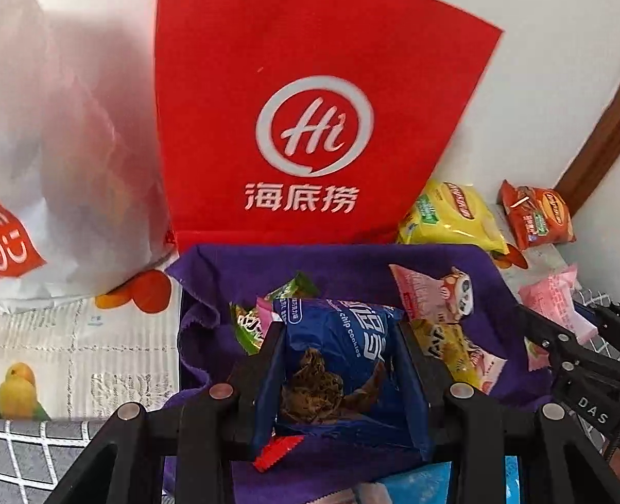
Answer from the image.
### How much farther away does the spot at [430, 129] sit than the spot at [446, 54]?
5.2cm

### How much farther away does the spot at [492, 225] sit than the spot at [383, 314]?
27.7cm

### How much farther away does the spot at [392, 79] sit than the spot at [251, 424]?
12.1cm

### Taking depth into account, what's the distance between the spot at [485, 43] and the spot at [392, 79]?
7.8cm

